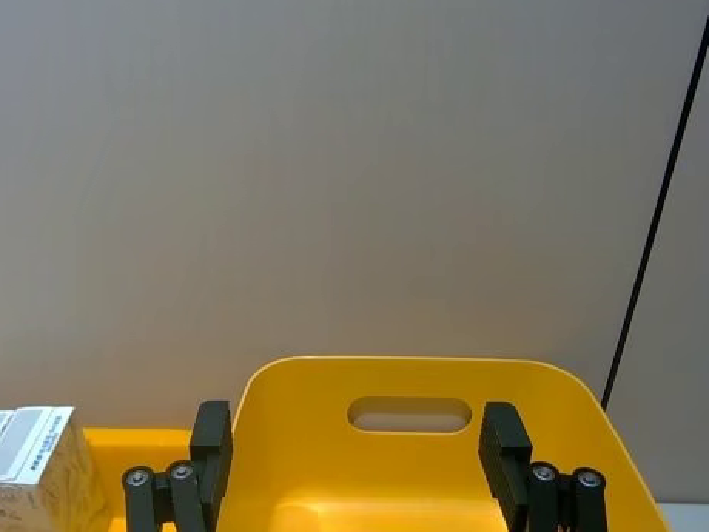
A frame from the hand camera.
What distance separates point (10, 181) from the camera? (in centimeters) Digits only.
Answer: 32.5
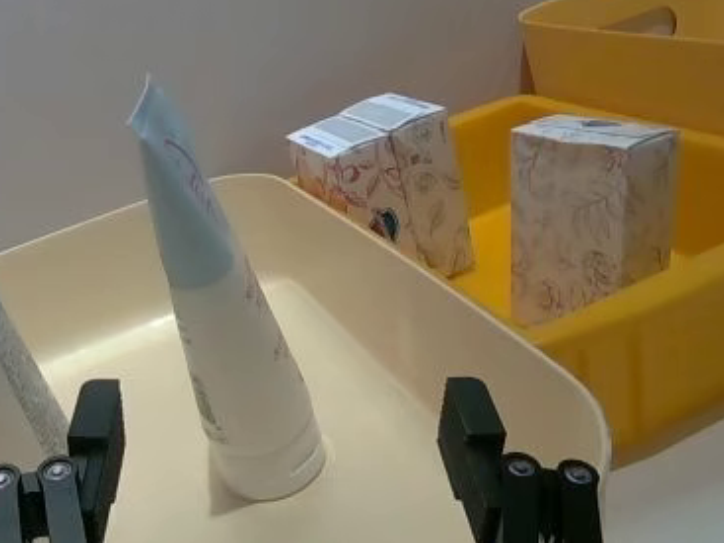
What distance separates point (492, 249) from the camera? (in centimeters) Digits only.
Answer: 48.8
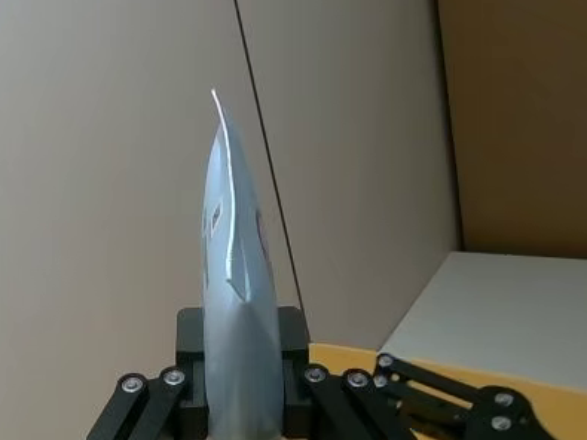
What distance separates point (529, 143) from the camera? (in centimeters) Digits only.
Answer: 86.5
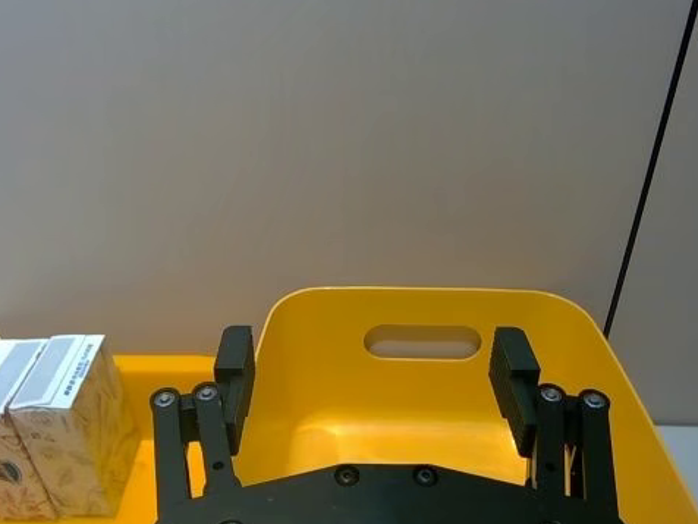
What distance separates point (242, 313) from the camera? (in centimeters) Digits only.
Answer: 40.2
